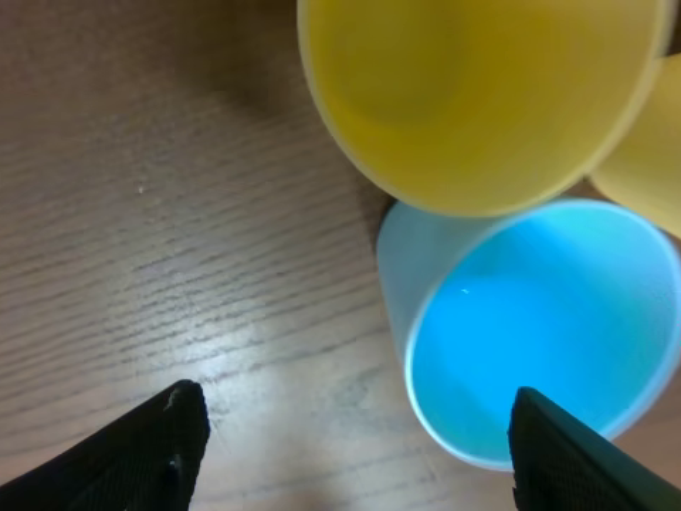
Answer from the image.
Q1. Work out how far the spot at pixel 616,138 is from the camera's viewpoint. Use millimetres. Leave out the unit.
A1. 96

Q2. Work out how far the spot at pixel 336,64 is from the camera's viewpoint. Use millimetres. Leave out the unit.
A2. 160

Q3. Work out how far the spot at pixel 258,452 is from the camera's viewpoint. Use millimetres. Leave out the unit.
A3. 216

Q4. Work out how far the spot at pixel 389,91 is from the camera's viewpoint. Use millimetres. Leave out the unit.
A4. 166

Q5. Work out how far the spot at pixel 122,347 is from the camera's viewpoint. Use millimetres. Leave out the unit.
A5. 189

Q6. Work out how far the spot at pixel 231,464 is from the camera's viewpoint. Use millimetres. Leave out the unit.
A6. 217

